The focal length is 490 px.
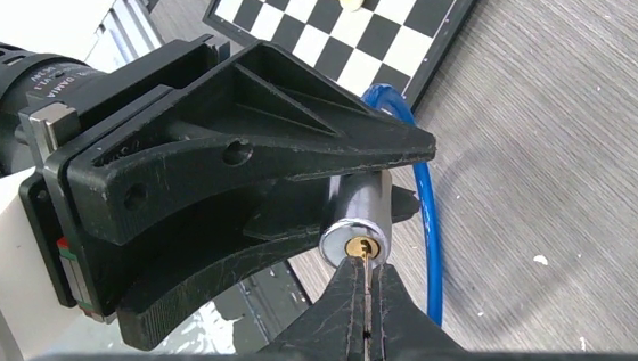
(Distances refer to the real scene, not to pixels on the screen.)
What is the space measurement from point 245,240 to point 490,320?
0.250 m

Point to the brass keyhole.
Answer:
(362, 247)

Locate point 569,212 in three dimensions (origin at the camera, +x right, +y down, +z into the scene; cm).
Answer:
(18.1, 2.3, 33.7)

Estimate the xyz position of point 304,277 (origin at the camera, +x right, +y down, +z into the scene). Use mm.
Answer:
(-13, 94, 477)

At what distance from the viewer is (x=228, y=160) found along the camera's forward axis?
15.6 cm

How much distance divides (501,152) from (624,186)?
93 mm

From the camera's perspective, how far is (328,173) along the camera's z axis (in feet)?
0.569

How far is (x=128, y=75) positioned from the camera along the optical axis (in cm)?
16.6

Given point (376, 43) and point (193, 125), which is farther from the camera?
point (376, 43)

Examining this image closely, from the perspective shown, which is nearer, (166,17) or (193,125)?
(193,125)

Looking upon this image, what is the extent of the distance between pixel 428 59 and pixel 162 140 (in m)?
0.304

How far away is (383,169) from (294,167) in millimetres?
36

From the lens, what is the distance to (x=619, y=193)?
1.046 feet

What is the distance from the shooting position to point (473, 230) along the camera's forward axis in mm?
380

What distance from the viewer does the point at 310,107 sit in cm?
19.3

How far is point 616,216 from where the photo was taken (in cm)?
31.7

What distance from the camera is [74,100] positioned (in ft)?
0.494

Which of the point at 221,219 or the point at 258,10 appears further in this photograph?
the point at 258,10
